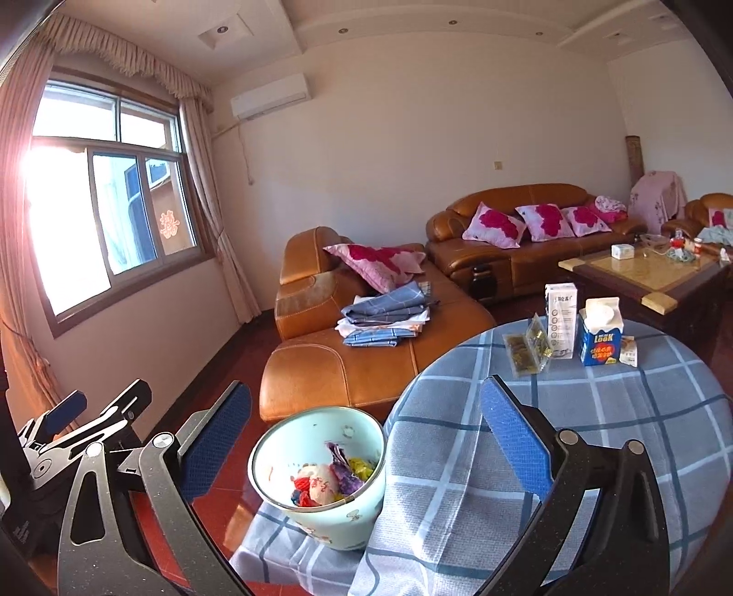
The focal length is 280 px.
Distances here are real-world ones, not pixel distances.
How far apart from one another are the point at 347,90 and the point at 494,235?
1.993 m

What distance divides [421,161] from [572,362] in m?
2.571

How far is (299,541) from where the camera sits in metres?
0.393

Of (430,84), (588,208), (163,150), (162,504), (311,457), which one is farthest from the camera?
(430,84)

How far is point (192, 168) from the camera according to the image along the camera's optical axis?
2027 millimetres

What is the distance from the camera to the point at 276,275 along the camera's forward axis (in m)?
2.804

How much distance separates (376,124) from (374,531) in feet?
9.539

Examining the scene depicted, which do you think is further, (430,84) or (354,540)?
(430,84)

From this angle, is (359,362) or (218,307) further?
(218,307)

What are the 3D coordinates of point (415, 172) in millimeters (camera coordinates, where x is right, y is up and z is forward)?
(514, 1249, 2521)

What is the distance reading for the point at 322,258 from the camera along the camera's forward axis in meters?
1.595

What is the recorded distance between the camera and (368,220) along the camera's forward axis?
2673mm

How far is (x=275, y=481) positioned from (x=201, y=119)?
306.2 cm

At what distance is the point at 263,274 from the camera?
2.796 meters

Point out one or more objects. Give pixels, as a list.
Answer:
- trash bucket (320, 463)

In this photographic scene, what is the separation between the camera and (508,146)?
7.795ft

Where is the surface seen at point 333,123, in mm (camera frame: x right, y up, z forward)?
(-289, 1738, 2364)

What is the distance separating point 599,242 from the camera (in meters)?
1.695
